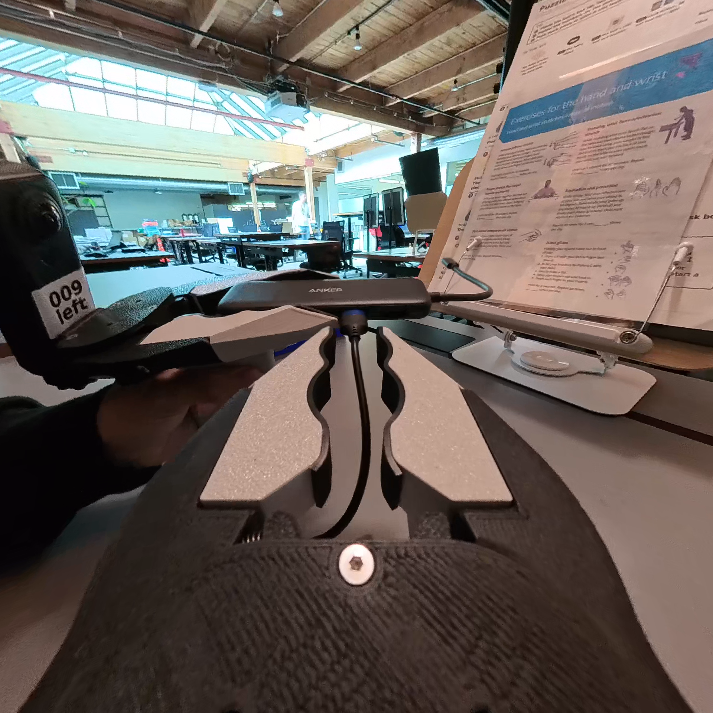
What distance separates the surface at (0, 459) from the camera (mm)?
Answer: 178
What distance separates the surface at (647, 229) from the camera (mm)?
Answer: 280
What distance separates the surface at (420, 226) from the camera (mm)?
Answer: 2013
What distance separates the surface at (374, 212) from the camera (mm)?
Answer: 3005
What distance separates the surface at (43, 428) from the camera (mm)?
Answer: 188
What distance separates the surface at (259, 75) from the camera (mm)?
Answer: 4628
